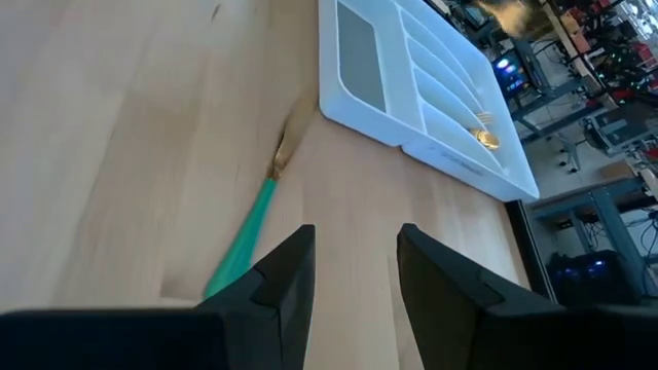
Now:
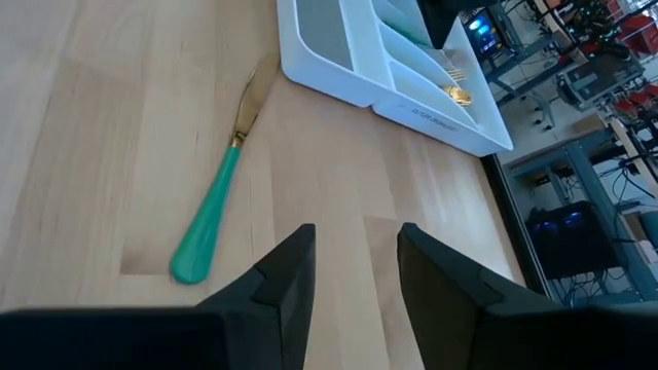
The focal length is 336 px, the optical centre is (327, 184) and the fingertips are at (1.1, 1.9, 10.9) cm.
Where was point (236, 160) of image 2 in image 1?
[272, 193]
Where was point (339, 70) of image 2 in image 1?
[373, 111]
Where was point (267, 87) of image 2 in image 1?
[305, 124]
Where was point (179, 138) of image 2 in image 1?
[222, 168]
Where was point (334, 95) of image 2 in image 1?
[366, 133]
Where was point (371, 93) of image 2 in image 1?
[402, 134]
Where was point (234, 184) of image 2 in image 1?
[269, 216]
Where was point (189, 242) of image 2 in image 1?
[224, 268]
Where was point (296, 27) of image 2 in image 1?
[337, 67]
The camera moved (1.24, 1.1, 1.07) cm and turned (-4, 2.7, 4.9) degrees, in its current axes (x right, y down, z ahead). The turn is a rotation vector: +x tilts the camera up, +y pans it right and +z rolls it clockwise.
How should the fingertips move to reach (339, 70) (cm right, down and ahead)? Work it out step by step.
Match in image 1: (373, 111)
Lens distortion: small, but the parallax is too slight for a reliable depth
Estimated depth ≈ 30.9 cm
Right of the camera = (x − centre x) × depth / focal length = (339 − 327) × 30.9 / 336 = 1.1 cm
Down from the camera = (y − centre y) × depth / focal length = (70 − 184) × 30.9 / 336 = -10.5 cm
From the fingertips = (right, down, depth) − fingertips = (1.1, -10.5, 30.9) − (1.1, 1.9, 10.9) = (0.0, -12.4, 20.0) cm
Between the fingers? no
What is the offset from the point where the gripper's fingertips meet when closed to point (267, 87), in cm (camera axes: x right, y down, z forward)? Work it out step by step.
Match in image 1: (305, 124)
Lens distortion: small
Without the rotation = (305, 124) rotated by (4, -2.7, -4.9) degrees = (282, 102)
Parallax in x = 282 − 267 = 15 px
Pixels from centre = 282 − 327 = -45 px
Depth = (focal length × move right − pixels from centre × move ahead) / parallax = (336 × 1.24 − (-45) × 1.07) / 15 = (416.64 − (-48.15)) / 15 = 464.79 / 15 = 31.0 cm
Right of the camera = (x − centre x) × depth / focal length = (267 − 327) × 31.0 / 336 = -5.5 cm
Down from the camera = (y − centre y) × depth / focal length = (87 − 184) × 31.0 / 336 = -8.9 cm
From the fingertips = (right, down, depth) − fingertips = (-5.5, -8.9, 31.0) − (1.1, 1.9, 10.9) = (-6.6, -10.8, 20.1) cm
Between the fingers? no
